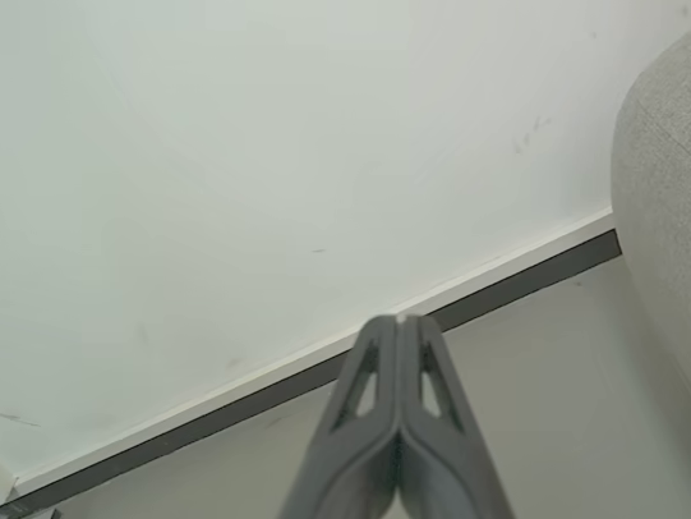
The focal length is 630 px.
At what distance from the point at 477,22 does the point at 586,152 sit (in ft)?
0.645

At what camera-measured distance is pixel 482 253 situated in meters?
0.779

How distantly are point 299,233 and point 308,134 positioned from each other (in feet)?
0.415

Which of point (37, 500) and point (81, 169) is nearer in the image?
point (81, 169)

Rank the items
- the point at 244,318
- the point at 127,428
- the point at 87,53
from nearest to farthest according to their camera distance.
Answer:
the point at 87,53
the point at 244,318
the point at 127,428

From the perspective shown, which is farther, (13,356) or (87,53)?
(13,356)

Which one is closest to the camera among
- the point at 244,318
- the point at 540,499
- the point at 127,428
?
the point at 540,499

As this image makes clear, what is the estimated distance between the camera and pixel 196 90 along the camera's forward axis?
0.683m

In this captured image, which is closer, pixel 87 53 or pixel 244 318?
pixel 87 53

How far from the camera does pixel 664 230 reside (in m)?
0.357

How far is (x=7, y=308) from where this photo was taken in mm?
847

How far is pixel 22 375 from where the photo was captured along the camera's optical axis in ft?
2.987

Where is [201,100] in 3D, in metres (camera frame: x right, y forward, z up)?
(-0.152, 0.688, 0.167)

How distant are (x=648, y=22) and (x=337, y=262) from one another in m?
0.438

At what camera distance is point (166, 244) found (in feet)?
2.583

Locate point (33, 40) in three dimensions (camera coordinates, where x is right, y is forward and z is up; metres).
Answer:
(-0.310, 0.661, 0.218)

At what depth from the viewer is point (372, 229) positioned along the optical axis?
30.15 inches

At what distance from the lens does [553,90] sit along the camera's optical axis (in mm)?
665

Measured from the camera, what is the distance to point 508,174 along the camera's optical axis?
28.39 inches

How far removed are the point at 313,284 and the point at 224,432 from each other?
30.1 centimetres

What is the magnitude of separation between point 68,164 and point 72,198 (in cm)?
4.4

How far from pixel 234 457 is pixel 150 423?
14.9cm

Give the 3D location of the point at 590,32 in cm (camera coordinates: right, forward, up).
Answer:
(24.9, 63.2, 23.3)
